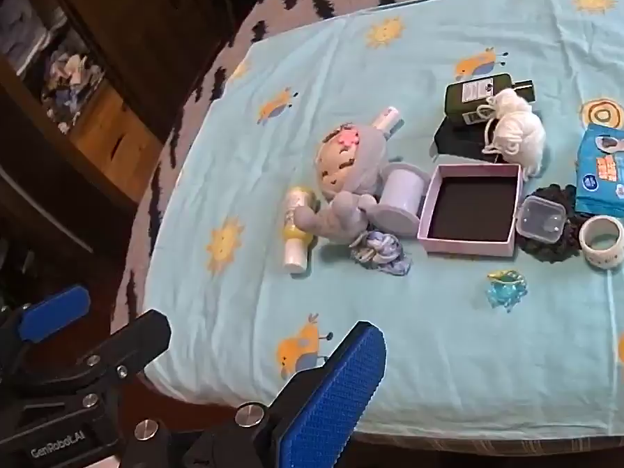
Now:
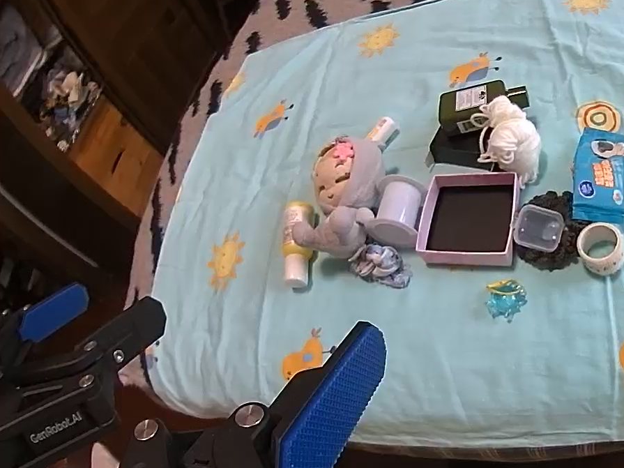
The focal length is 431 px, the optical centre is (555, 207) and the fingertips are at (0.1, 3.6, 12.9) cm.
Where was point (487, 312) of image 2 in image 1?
[487, 301]
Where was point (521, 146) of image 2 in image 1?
[526, 138]
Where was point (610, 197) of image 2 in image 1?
[613, 191]
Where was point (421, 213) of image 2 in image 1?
[423, 201]
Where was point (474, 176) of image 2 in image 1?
[478, 167]
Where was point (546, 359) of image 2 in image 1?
[546, 350]
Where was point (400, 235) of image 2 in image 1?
[402, 222]
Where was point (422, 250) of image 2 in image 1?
[424, 238]
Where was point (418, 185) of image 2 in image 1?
[422, 174]
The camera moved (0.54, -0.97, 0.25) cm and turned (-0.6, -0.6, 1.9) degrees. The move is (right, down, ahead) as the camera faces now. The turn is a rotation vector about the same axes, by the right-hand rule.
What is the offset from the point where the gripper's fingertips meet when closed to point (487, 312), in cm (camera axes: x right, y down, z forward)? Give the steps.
Same point in image 1: (487, 301)
Lens distortion: small
Corrected for the turn = (487, 301) rotated by (0.6, 0.6, -1.9) degrees = (495, 298)
Parallax in y = 298 - 312 = -14 px
Pixels from centre = 298 - 207 = 91 px
Depth = (focal length · move down - pixels from centre · move ahead) / parallax = (431 · (-0.97) - 91 · 0.25) / (-14) = (-418.07 - 22.75) / (-14) = -440.82 / (-14) = 31.5 cm
Right of the camera ≈ -5.2 cm
Down from the camera ≈ 7.9 cm
Offset = (right, down, depth) - fingertips = (-5.2, 7.9, 31.5) - (0.1, 3.6, 12.9) = (-5.3, 4.3, 18.6) cm
Between the fingers? no
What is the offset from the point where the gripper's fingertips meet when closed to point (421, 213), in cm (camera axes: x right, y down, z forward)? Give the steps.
Same point in image 1: (423, 201)
Lens distortion: small
Corrected for the turn = (423, 201) rotated by (0.6, 0.6, -1.9) degrees = (428, 201)
Parallax in y = 201 - 213 = -12 px
Pixels from centre = 201 - 207 = -6 px
Depth = (focal length · move down - pixels from centre · move ahead) / parallax = (431 · (-0.97) - (-6) · 0.25) / (-12) = (-418.07 - (-1.5)) / (-12) = -416.57 / (-12) = 34.7 cm
Right of the camera ≈ -11.2 cm
Down from the camera ≈ 0.5 cm
Offset = (right, down, depth) - fingertips = (-11.2, 0.5, 34.7) - (0.1, 3.6, 12.9) = (-11.3, -3.1, 21.8) cm
Between the fingers? no
